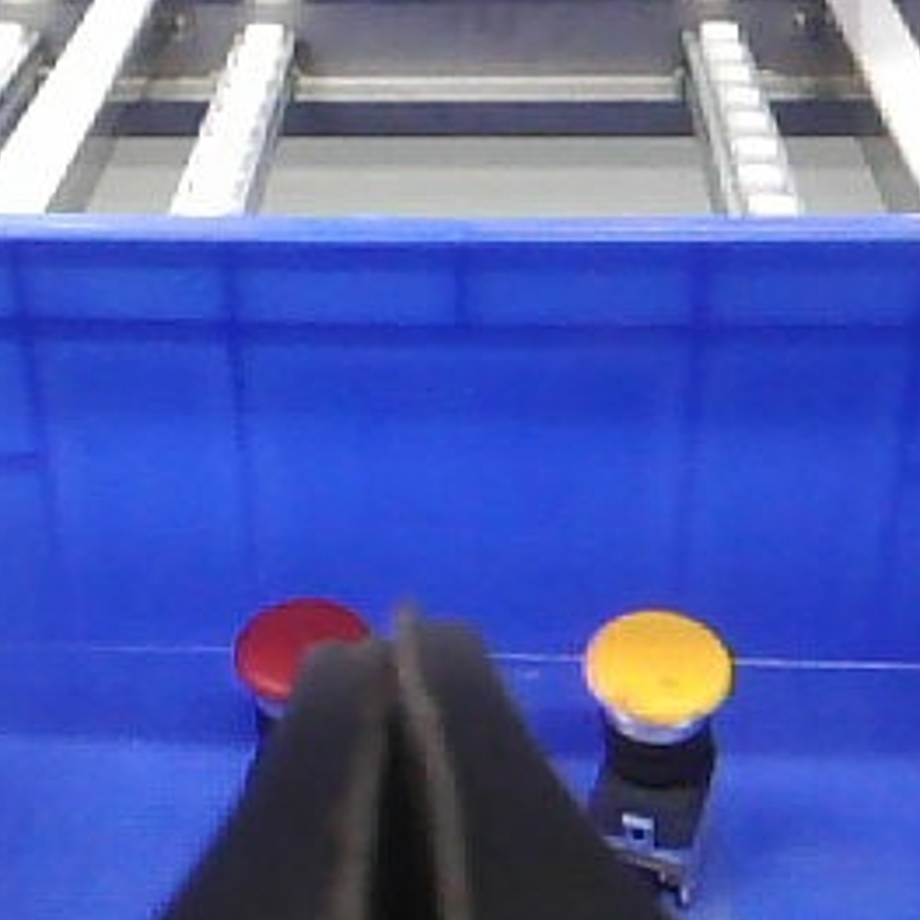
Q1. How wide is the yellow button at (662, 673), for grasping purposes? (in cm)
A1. 3.9

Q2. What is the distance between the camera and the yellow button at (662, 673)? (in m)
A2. 0.459

